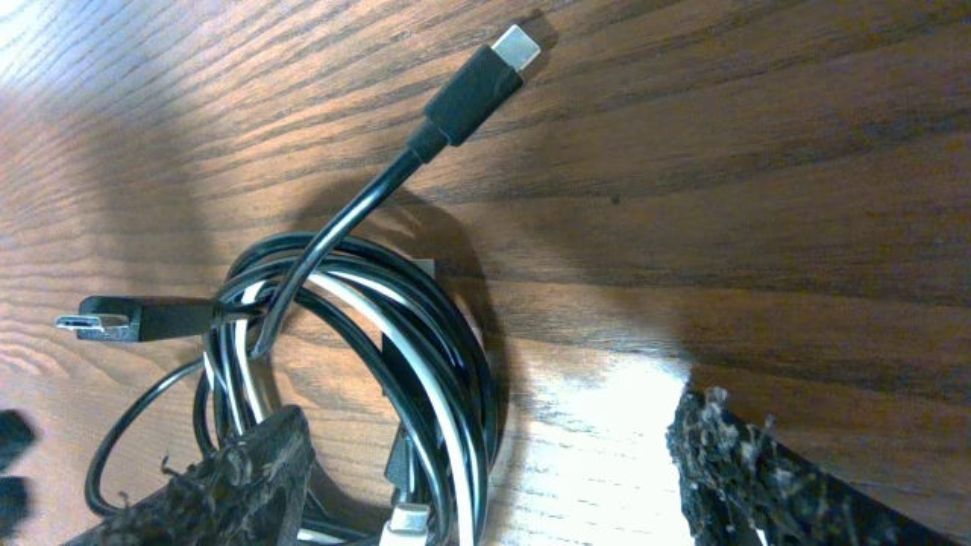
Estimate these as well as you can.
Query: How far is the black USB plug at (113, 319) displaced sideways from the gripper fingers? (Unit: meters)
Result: 0.091 m left
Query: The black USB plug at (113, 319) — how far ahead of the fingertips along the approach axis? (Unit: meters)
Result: about 0.033 m
